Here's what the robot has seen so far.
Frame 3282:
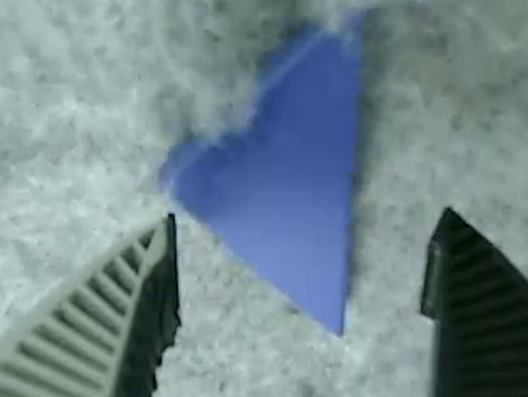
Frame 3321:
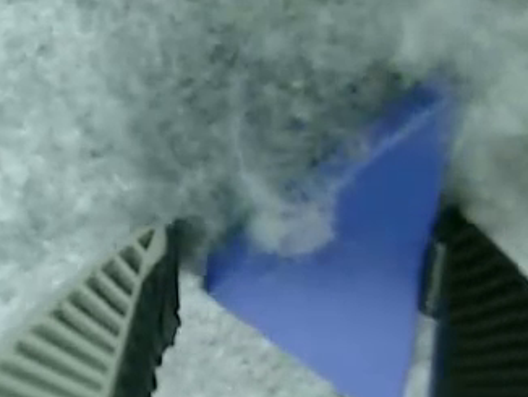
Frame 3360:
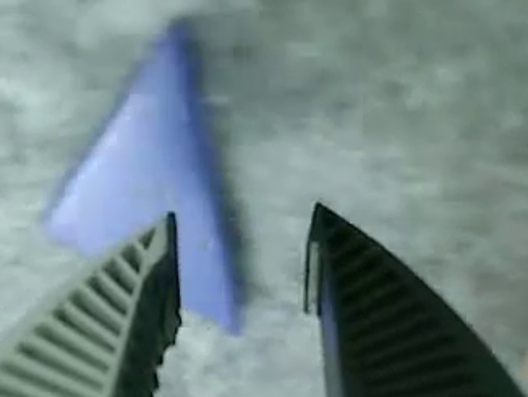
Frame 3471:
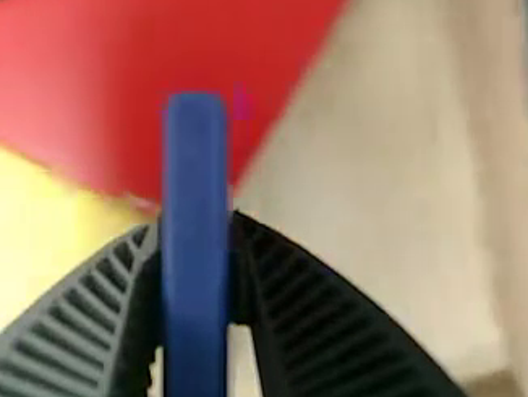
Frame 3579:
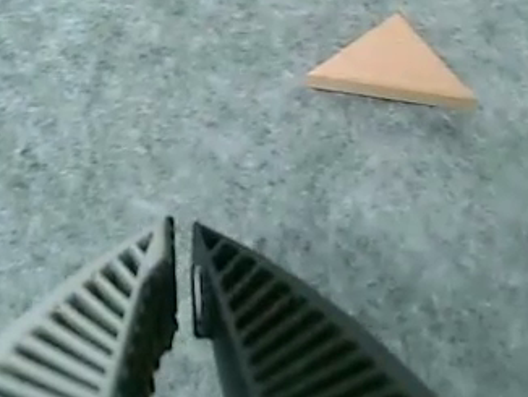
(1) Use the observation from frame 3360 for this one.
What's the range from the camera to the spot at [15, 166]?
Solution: About 140 mm
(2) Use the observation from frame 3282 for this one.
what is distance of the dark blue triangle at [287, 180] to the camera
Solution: About 128 mm
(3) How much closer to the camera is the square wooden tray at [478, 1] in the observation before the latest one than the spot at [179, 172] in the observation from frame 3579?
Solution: 63 mm
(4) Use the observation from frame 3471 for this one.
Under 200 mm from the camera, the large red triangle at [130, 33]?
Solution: Yes
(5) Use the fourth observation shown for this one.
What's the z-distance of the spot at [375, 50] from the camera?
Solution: About 122 mm
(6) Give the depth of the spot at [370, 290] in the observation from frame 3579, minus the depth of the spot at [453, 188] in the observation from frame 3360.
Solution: 32 mm
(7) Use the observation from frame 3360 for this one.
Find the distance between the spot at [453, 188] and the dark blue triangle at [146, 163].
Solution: About 59 mm
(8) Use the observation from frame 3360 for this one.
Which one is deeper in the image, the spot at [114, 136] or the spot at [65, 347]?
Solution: The spot at [114, 136]
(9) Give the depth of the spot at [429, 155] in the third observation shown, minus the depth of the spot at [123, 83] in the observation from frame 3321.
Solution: 29 mm
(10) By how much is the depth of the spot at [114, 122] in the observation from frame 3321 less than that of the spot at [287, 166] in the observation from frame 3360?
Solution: 27 mm
